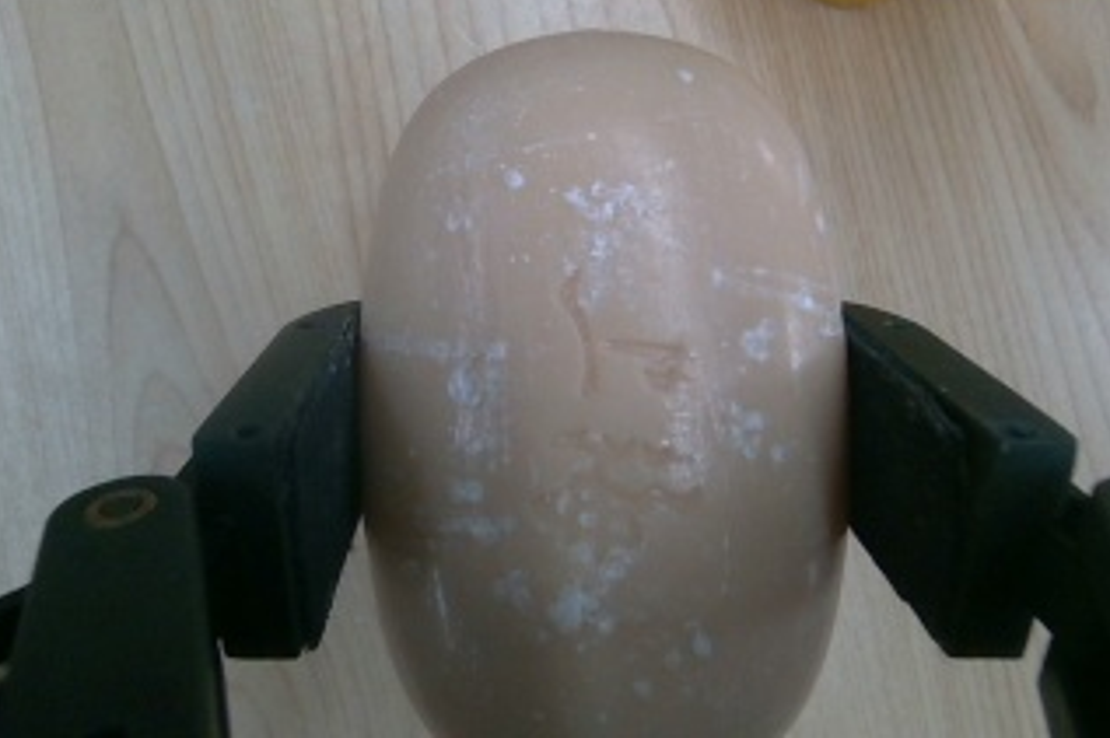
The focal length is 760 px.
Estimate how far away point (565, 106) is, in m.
0.07
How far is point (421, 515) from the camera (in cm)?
7.2
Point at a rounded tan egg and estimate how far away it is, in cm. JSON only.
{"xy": [600, 407], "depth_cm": 6.9}
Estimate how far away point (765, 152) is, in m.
0.08
